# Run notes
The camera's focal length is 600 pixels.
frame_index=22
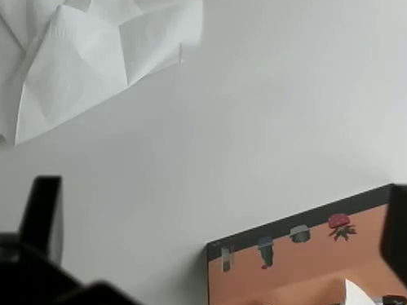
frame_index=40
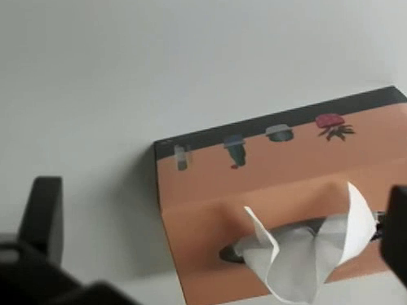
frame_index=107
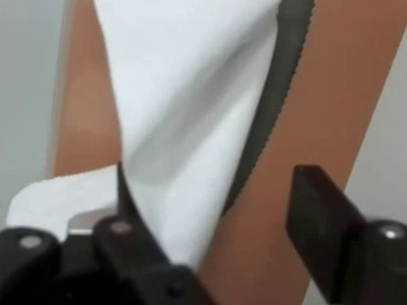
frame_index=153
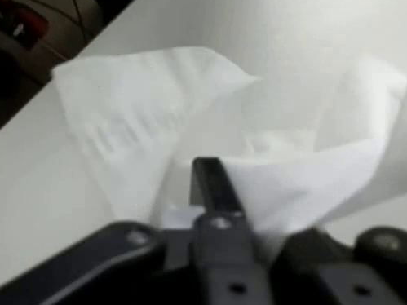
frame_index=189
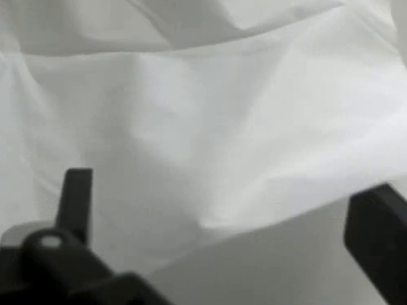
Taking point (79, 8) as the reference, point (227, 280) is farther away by 0.084 meters.
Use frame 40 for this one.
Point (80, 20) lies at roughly 0.539 meters from the camera.
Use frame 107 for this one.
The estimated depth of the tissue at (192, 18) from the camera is 0.161 meters.
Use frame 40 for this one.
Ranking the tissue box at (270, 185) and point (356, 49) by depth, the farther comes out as point (356, 49).
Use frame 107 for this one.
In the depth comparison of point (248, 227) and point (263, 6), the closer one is point (263, 6).
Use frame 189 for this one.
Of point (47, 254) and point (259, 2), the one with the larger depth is point (259, 2).
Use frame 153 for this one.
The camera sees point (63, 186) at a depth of 0.521 meters.
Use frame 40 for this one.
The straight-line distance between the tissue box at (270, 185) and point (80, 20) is 0.226 meters.
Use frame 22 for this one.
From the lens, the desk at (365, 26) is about 0.661 meters away.
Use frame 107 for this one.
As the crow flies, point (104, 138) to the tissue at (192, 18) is 0.071 meters.
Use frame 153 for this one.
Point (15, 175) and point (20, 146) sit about 0.028 meters from each other.
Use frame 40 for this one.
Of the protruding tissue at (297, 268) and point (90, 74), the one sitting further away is point (90, 74).
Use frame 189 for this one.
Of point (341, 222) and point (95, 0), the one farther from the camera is point (341, 222).
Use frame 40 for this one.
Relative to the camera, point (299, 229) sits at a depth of 0.519 meters.
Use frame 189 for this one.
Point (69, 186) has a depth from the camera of 0.145 meters.
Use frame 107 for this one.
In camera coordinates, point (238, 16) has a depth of 0.167 meters.
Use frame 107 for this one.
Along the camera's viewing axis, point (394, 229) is 0.135 meters out.
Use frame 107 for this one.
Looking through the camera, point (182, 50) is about 0.157 meters away.
